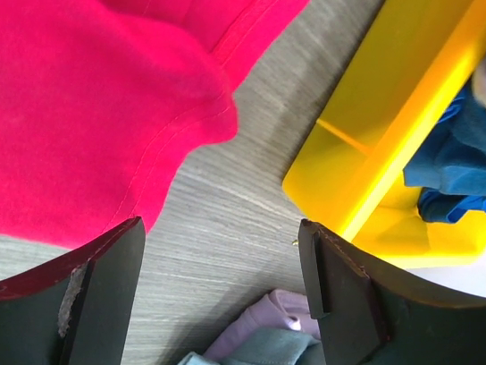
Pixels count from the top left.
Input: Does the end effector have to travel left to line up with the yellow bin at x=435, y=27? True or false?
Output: False.
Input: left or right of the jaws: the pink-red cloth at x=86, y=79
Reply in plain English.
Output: Left, that's it.
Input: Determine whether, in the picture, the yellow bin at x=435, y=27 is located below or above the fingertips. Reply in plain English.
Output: The yellow bin at x=435, y=27 appears above the fingertips in the picture.
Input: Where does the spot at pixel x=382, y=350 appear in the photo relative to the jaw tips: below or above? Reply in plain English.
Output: The spot at pixel x=382, y=350 appears below the jaw tips in the photo.
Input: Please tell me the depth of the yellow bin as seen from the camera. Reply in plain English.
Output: Roughly 150 mm from the viewpoint.
